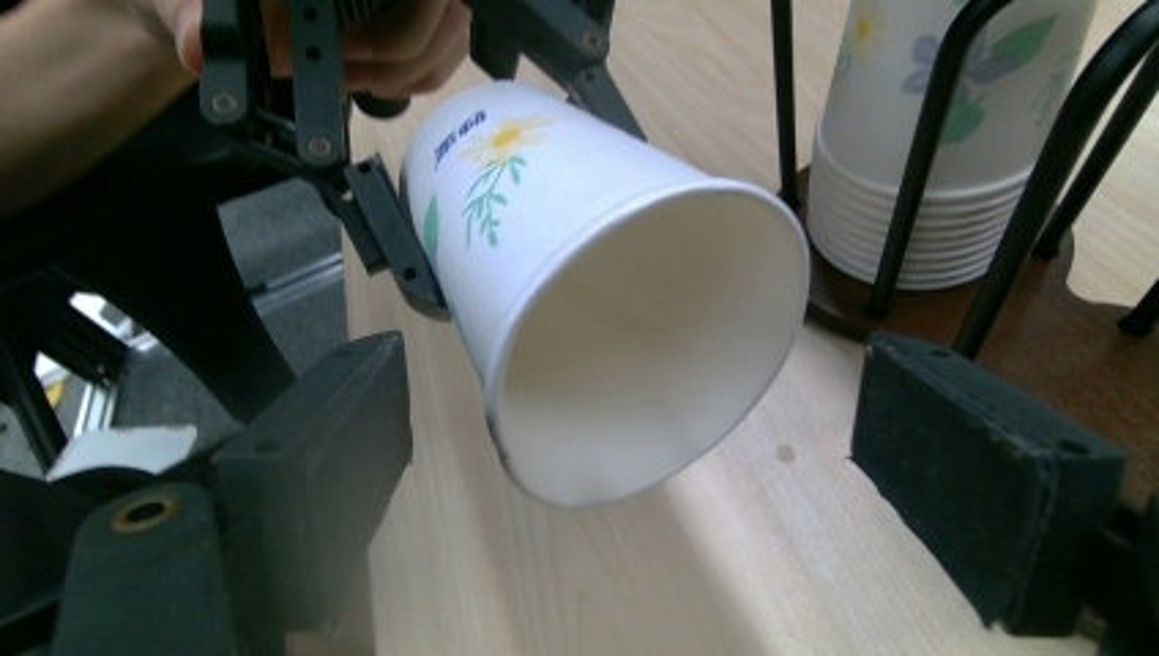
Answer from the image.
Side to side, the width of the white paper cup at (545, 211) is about 55 millimetres.
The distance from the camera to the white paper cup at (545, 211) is 90 millimetres.
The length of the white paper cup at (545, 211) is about 81 millimetres.
